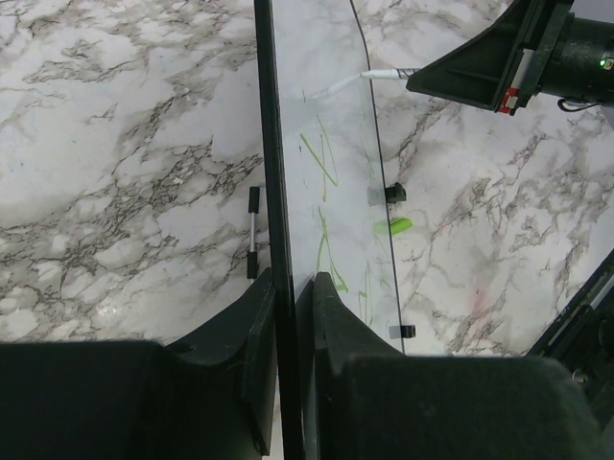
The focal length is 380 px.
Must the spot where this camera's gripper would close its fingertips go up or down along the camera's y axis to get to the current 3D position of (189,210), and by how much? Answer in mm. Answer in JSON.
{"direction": "up", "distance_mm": 42}

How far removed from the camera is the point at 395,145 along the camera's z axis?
455 mm

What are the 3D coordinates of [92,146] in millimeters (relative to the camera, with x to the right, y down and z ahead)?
(-195, -80, 335)

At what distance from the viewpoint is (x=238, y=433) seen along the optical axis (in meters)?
0.068

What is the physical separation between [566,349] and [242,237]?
17.92 inches

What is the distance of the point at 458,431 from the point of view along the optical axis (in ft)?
0.098

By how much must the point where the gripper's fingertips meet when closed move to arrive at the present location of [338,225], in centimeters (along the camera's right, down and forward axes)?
(2.1, -2.3, 4.9)

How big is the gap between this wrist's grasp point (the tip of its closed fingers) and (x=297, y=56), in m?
0.104

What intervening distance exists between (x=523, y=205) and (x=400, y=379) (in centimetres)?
56.5

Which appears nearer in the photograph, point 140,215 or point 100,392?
point 100,392

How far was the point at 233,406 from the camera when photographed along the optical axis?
0.062m

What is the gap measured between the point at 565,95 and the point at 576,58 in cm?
2.9

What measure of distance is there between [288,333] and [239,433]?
48 mm

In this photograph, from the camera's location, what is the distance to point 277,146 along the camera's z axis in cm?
13.0

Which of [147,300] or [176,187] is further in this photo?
[176,187]

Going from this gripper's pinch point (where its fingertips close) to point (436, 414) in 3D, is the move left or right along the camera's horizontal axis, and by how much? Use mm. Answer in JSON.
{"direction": "right", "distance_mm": 17}

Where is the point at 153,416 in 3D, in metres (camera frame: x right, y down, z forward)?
(-0.017, 0.019, 0.039)

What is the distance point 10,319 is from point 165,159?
18.2 centimetres

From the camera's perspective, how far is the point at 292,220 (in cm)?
13.1

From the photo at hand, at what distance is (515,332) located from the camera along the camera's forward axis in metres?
0.475

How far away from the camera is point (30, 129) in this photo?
0.320 metres

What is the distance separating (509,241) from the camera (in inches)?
19.53

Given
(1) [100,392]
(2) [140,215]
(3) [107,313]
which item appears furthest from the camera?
(2) [140,215]

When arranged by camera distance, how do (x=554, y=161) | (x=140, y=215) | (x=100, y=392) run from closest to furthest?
(x=100, y=392), (x=140, y=215), (x=554, y=161)

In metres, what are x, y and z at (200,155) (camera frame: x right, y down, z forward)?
(-0.108, -0.077, 0.368)

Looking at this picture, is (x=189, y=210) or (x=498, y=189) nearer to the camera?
(x=189, y=210)

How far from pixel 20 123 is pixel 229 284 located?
0.227m
